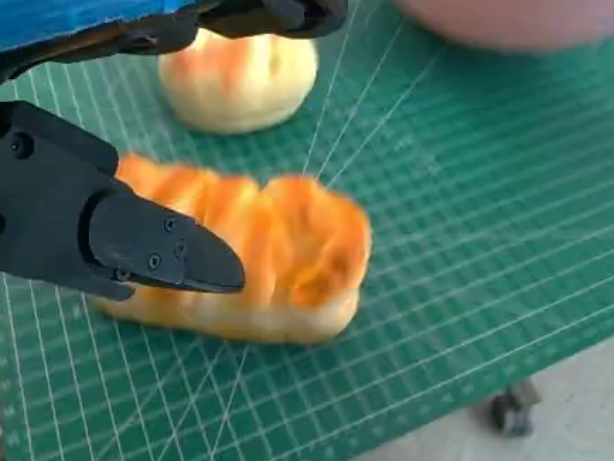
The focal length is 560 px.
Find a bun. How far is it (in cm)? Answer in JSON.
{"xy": [238, 79], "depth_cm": 25.6}
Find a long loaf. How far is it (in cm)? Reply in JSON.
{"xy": [255, 252], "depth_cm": 19.1}
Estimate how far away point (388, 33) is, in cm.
33.6
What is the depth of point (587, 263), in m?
0.239
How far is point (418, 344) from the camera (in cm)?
21.5
